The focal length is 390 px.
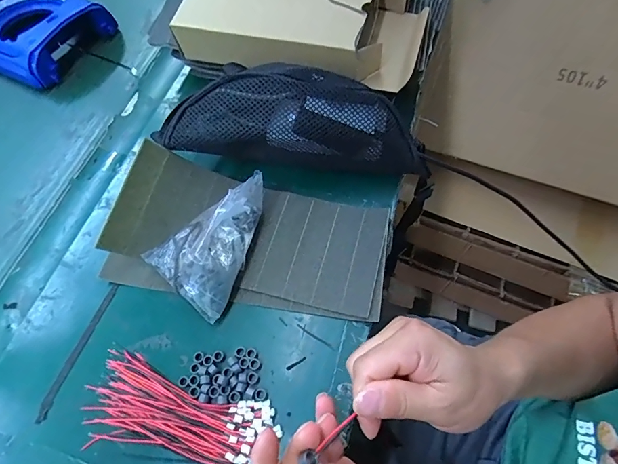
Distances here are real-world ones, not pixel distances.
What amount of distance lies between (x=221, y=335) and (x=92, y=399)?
12.9cm

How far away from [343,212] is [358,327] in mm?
127

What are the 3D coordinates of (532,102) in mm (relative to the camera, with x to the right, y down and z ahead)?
(456, -263, 786)

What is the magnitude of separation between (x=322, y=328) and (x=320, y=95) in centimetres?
23.3

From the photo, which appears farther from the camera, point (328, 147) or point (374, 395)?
point (328, 147)

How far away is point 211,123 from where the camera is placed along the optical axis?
1.333 ft

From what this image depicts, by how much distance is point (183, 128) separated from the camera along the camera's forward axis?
405 millimetres

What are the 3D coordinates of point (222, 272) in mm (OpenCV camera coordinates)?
(-82, 38, 366)

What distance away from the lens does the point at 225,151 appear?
16.94 inches

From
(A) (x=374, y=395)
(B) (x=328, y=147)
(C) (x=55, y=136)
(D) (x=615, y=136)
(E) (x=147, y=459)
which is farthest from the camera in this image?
(D) (x=615, y=136)

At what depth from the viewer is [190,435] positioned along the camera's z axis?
1.085ft

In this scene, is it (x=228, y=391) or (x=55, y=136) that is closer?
(x=228, y=391)

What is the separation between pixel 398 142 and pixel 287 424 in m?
0.298

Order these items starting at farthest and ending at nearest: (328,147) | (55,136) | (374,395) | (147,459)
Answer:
(55,136), (328,147), (147,459), (374,395)

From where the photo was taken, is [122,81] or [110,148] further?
[122,81]

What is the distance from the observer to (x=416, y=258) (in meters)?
0.955

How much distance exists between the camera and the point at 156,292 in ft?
1.336

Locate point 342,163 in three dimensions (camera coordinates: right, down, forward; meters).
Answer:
(0.038, -0.077, 0.432)

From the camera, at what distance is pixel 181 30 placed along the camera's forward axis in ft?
1.536

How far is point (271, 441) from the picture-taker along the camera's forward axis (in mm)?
223

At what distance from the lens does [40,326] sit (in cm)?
39.9

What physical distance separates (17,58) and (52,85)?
0.055 meters

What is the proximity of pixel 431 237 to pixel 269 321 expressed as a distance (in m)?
0.593
